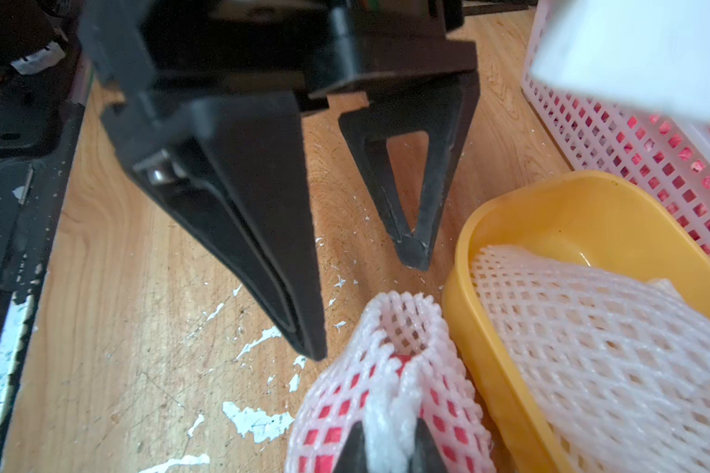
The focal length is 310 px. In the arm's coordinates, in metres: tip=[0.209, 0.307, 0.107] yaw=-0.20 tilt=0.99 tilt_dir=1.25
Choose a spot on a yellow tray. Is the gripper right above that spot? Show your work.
Yellow tray: pixel (584, 218)
Spot straight below the gripper: (391, 437)
Error right in the image ≈ 0.161 m
Error up in the image ≈ 0.142 m
Image right, in the arm's axes = (cos(yaw), sin(yaw)) = (cos(-0.20), sin(-0.20)) = (0.980, -0.199)
Image up, in the arm's axes = (-sin(yaw), cos(yaw)) = (0.199, 0.980)
Move = error right · image right + error up · image up = 0.161 · (0.980, -0.199) + 0.142 · (0.199, 0.980) = (0.186, 0.107) m
Goal = tip + move = (0.209, 0.307) + (0.186, 0.107) = (0.395, 0.414) m
Distance to move = √(0.186² + 0.107²) = 0.215 m
Lined up (within 0.02 m)? 0.215 ≥ 0.02, so no
